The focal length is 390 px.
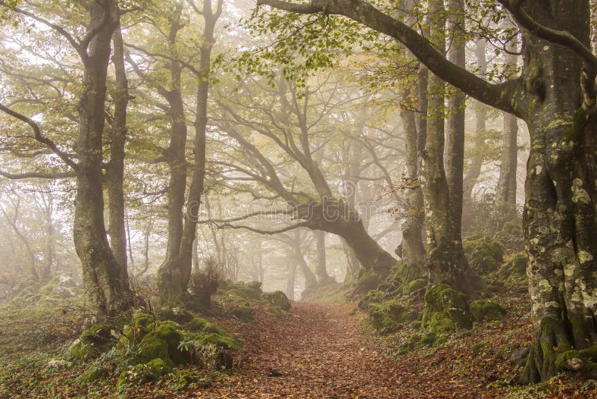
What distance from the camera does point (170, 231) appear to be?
1330 centimetres

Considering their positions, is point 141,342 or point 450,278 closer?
point 141,342

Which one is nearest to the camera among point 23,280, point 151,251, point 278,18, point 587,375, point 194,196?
point 587,375

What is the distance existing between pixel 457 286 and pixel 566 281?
4425 millimetres

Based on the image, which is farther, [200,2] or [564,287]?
[200,2]

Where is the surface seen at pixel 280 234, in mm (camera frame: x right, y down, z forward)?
(-1443, 2858, 32032)

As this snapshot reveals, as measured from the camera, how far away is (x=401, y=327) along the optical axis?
9960mm

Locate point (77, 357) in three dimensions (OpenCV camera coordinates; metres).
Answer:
(-4.18, 2.99, 7.48)

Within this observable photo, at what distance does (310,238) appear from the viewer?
117ft

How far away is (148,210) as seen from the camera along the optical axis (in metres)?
18.9

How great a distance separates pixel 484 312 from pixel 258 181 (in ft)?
42.0

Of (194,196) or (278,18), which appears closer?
(278,18)

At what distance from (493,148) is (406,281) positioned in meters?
8.36

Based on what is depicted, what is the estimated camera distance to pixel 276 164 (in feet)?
75.1

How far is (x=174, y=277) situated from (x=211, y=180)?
308 inches

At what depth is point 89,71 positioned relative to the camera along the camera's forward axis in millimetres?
10583

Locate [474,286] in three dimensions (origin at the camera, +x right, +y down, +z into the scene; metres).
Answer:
(4.34, 2.14, 9.70)

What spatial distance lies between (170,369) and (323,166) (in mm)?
22774

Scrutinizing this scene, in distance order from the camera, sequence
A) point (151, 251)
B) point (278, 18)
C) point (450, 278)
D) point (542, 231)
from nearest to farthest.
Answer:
point (542, 231) → point (278, 18) → point (450, 278) → point (151, 251)

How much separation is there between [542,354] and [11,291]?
24.4m

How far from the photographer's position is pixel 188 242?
12996 mm

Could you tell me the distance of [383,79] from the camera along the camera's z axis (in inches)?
327

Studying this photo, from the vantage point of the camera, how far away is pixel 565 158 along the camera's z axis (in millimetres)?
5105
